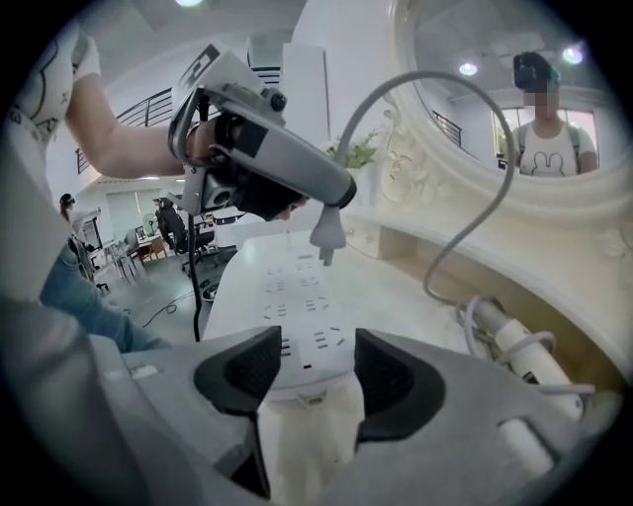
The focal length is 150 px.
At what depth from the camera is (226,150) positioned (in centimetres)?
9.8

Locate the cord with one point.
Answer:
(468,83)

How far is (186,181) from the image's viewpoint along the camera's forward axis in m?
0.114

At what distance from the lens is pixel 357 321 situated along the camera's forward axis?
0.523 ft

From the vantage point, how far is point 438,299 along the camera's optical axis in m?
0.174

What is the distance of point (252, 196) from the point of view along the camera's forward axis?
0.135 m

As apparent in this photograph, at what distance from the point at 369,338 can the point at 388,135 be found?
0.460 meters

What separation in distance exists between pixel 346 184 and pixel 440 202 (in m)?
0.254

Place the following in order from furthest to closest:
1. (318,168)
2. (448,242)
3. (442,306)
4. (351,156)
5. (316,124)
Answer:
(316,124) > (351,156) > (442,306) > (448,242) > (318,168)

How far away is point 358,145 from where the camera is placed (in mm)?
384

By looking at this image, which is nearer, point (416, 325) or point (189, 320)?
point (416, 325)

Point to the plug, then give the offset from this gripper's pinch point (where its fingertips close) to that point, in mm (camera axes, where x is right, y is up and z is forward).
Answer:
(327, 234), offset (15, 68, 11)

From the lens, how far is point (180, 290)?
1.514m

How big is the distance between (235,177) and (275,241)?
1.044 feet

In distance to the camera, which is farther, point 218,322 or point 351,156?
point 351,156

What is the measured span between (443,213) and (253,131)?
31.6cm

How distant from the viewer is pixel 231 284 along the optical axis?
0.230 m

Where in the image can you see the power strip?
[296, 295]

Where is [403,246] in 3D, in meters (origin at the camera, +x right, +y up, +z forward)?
(0.183, 0.014, 0.298)

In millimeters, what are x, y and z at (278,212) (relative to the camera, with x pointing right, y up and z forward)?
(-40, 40, 144)
